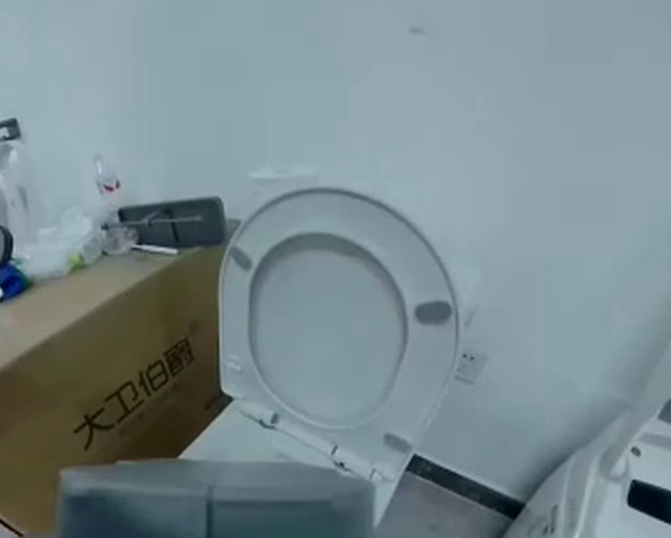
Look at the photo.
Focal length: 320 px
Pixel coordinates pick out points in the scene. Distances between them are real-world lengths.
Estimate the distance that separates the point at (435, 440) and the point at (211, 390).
632 mm
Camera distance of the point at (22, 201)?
798 mm
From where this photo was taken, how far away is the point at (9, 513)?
273 mm
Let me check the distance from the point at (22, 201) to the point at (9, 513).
1000 mm
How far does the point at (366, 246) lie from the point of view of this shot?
387 mm
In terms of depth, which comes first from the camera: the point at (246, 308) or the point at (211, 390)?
The point at (246, 308)
